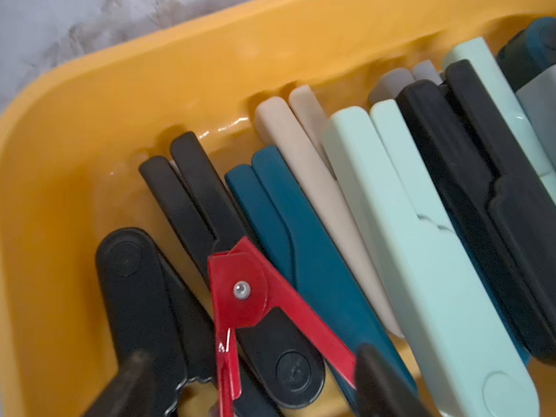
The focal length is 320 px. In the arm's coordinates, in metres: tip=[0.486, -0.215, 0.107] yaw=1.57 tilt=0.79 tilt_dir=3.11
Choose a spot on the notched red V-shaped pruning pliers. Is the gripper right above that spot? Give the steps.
Notched red V-shaped pruning pliers: at (250, 288)
Going straight down, the gripper lands at: (242, 341)
Gap right in the image: about 0.003 m
Gap up in the image: about 0.022 m
Image right, in the arm's axes = (cos(yaw), sin(yaw)) = (cos(1.57), sin(1.57)) = (0.001, 1.000)
Image up, in the arm's axes = (-sin(yaw), cos(yaw)) = (-1.000, 0.001)
Move = gap right * image right + gap up * image up = 0.003 * (0.001, 1.000) + 0.022 * (-1.000, 0.001) = (-0.022, 0.003) m
Target = tip + move = (0.486, -0.215) + (-0.022, 0.003) = (0.464, -0.212) m
Distance to move = sqrt((-0.022)^2 + 0.003^2) = 0.022 m
Lined up (within 0.02 m)? 0.022 >= 0.02, so no
